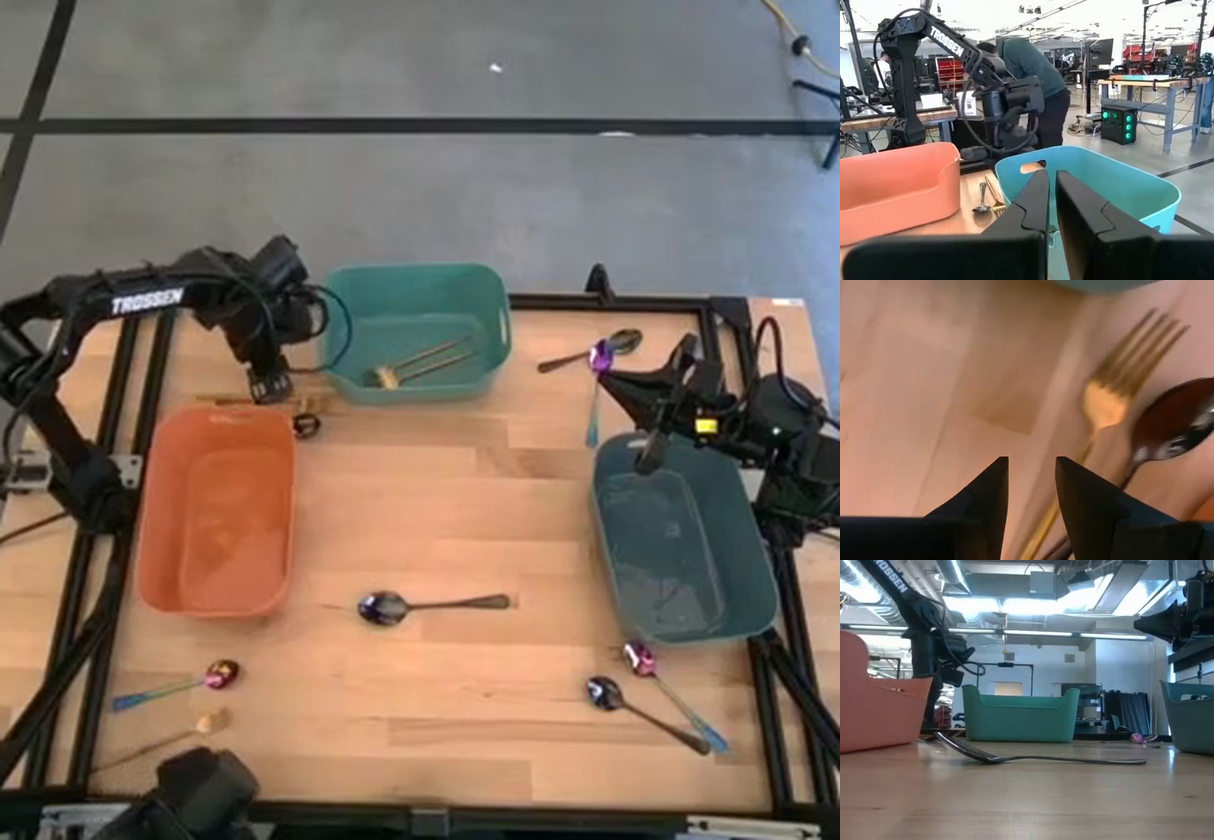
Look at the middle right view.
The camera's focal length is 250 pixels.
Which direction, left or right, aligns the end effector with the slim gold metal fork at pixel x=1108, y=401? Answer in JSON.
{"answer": "right"}
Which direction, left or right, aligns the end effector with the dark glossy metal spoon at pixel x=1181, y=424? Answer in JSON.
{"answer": "right"}
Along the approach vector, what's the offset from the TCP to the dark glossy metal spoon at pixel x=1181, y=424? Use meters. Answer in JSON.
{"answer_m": 0.030}
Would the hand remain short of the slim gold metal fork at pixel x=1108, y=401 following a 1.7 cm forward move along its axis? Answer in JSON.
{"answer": true}
